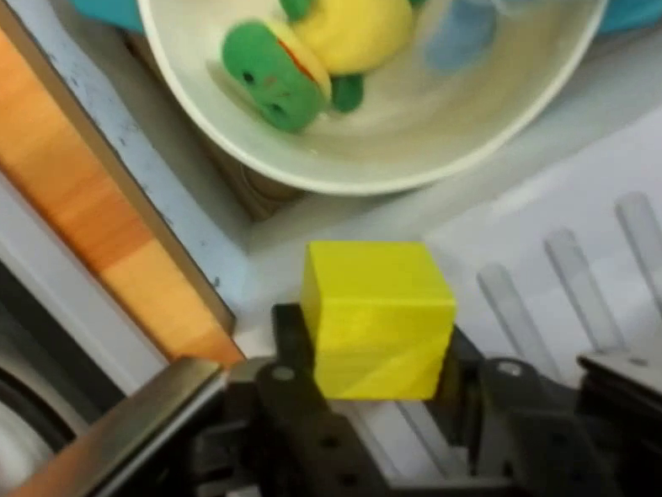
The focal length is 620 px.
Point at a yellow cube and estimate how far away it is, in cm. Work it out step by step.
Position in the image: (380, 324)
Endpoints: (377, 400), (379, 241)
Size in the image = sqrt((379 - 377)**2 + (400 - 241)**2) = 159 px
Actual size ~ 3.9 cm
Distance = focal length * actual size / size in the image = 620 * 3.9 / 159 = 15.2 cm
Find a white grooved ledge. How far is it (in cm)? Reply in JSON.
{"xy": [613, 257], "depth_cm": 15.7}
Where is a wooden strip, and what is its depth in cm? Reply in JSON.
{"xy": [127, 248], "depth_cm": 16.5}
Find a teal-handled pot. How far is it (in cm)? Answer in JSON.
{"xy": [365, 184], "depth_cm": 18.1}
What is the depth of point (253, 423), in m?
0.12
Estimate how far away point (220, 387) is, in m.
0.12
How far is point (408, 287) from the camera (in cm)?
14.2
